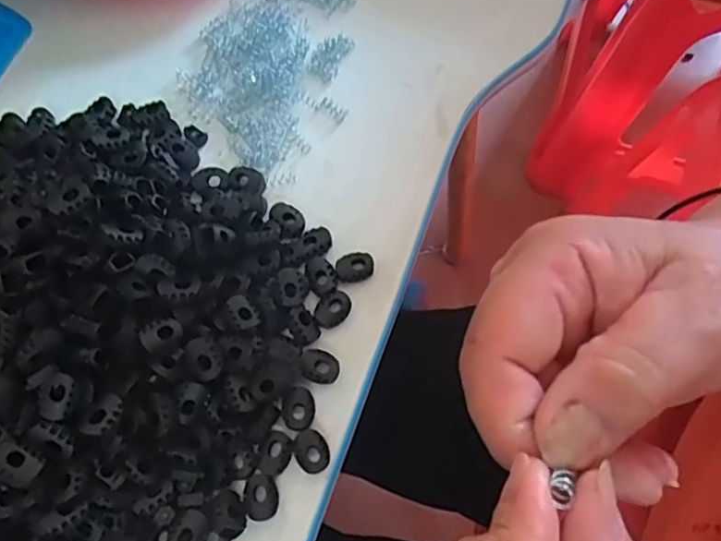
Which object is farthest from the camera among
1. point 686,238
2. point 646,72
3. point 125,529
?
point 646,72

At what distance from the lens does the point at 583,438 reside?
0.15 m

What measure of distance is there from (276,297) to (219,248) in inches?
1.58

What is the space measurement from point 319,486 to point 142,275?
5.58 inches

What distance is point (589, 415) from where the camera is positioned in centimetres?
15.4

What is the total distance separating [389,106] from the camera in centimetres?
40.5

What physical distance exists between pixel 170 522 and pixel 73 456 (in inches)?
2.15

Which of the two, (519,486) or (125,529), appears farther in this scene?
(125,529)

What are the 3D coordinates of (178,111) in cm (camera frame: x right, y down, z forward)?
(-11.8, -10.4, 40.2)

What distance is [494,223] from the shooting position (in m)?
1.39

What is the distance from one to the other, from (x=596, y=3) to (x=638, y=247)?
1331 millimetres

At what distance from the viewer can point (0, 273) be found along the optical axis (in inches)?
11.43

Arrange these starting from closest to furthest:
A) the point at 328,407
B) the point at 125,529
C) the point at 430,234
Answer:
the point at 125,529 → the point at 328,407 → the point at 430,234

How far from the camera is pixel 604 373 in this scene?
0.15m

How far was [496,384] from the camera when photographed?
16.2 cm

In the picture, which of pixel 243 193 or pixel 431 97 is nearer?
pixel 243 193

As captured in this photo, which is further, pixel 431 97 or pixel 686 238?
pixel 431 97

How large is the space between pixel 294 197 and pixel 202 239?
0.07 m

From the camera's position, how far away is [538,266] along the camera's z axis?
0.560ft

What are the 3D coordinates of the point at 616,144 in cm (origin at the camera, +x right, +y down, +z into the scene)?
(42.5, -21.0, 103.0)

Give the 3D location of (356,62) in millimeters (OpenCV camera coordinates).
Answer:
(-3, -140, 413)

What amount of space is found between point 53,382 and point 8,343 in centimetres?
2.9

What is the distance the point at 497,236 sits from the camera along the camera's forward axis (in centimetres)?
139.2
